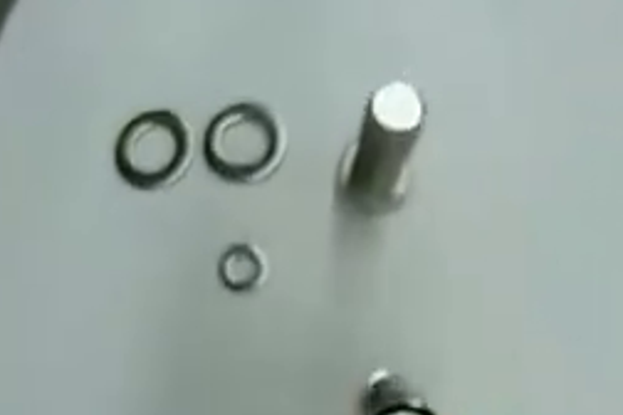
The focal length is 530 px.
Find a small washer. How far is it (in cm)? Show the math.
Position in the image: (245, 114)
Opposite edges: (203, 142), (283, 142)
Apparent size = 283 − 203 = 80 px
Actual size ≈ 3.4 cm
Depth = focal length × actual size ÷ apparent size = 530 × 3.4 ÷ 80 = 22.5 cm
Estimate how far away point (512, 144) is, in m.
0.231
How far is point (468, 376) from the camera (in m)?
0.200
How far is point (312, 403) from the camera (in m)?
0.190
